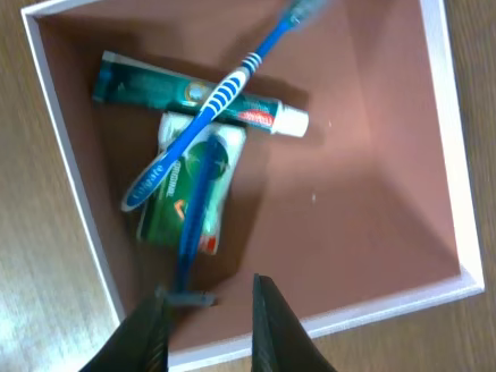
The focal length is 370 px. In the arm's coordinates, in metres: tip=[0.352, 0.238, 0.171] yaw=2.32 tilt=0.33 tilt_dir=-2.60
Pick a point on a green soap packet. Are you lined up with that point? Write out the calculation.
Green soap packet: pixel (166, 206)
Going straight down, the gripper lands at: (181, 195)
Gap right in the image: about -0.010 m
Gap up in the image: about -0.007 m
Image right, in the arm's axes = (cos(yaw), sin(yaw)) = (cos(2.32), sin(2.32)) = (-0.681, 0.732)
Image up, in the arm's axes = (-sin(yaw), cos(yaw)) = (-0.732, -0.681)
Move = gap right * image right + gap up * image up = -0.010 * (-0.681, 0.732) + (-0.007) * (-0.732, -0.681) = (0.012, -0.003) m
Goal = tip + move = (0.352, 0.238) + (0.012, -0.003) = (0.364, 0.235) m
Length of the move = sqrt(0.012^2 + (-0.003)^2) = 0.012 m
Lined up (within 0.02 m)? 0.012 < 0.02, so yes
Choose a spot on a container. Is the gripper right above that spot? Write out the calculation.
Container: pixel (350, 223)
Going straight down, the gripper lands at: (181, 195)
Gap right in the image: about 0.131 m
Gap up in the image: about -0.029 m
Image right, in the arm's axes = (cos(yaw), sin(yaw)) = (cos(2.32), sin(2.32)) = (-0.681, 0.732)
Image up, in the arm's axes = (-sin(yaw), cos(yaw)) = (-0.732, -0.681)
Move = gap right * image right + gap up * image up = 0.131 * (-0.681, 0.732) + (-0.029) * (-0.732, -0.681) = (-0.068, 0.116) m
Goal = tip + move = (0.352, 0.238) + (-0.068, 0.116) = (0.284, 0.354) m
Length of the move = sqrt((-0.068)^2 + 0.116^2) = 0.134 m
Lined up (within 0.02 m)? 0.134 >= 0.02, so no
